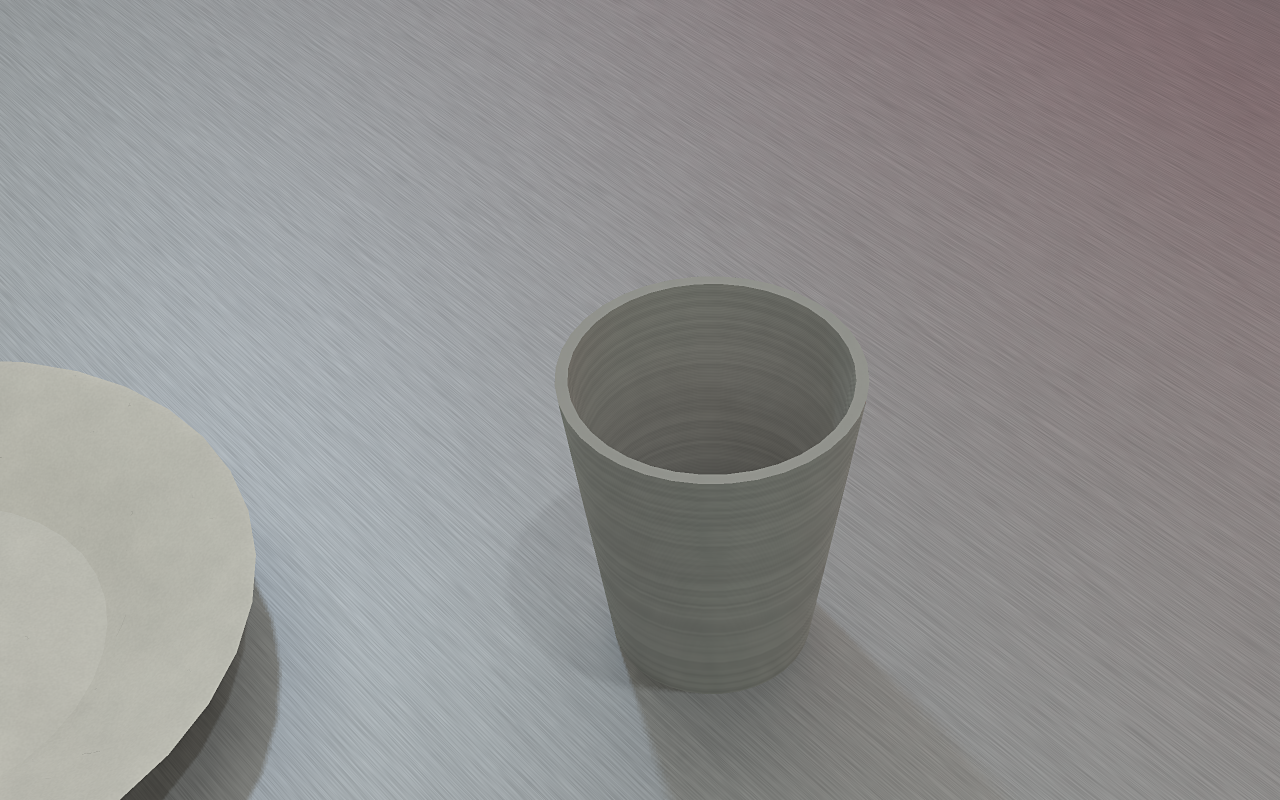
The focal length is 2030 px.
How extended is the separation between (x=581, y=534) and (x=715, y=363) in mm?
72

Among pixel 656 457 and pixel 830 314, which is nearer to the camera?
pixel 830 314

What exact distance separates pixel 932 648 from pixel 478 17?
1.114 ft

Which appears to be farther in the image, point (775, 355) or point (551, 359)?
point (551, 359)

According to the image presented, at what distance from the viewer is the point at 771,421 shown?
0.52 m

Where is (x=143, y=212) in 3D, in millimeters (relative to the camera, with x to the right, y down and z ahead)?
(-164, -62, 670)

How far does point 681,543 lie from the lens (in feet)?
1.53

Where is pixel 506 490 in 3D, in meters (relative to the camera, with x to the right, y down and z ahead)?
(-0.037, 0.025, 0.568)

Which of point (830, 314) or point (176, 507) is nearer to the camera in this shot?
point (830, 314)

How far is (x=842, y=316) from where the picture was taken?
2.038ft

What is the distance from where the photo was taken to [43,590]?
0.54 m

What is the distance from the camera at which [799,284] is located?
633mm

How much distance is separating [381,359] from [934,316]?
0.553ft

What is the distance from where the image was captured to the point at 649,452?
1.714 feet

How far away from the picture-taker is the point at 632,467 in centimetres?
45.2

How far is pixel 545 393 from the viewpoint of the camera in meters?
0.60

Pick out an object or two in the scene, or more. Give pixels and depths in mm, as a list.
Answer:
- cup [706, 409]: 520 mm

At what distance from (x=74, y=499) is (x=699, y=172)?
0.776 feet
